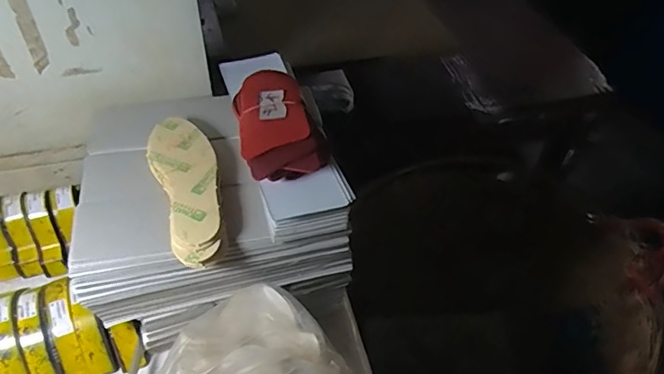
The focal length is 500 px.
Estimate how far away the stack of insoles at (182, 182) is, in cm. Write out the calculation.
Endpoints: (167, 117), (208, 263)
Real size ≈ 18.8 cm
Size in pixels = √((208 − 167)² + (263 − 117)²) = 152 px
Depth = focal length × real size / size in pixels = 500 × 18.8 / 152 = 61.8 cm
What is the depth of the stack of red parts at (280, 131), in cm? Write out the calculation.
Endpoints: (248, 76), (298, 177)
Real size ≈ 14.1 cm
Size in pixels = √((298 − 248)² + (177 − 76)²) = 113 px
Depth = focal length × real size / size in pixels = 500 × 14.1 / 113 = 62.4 cm
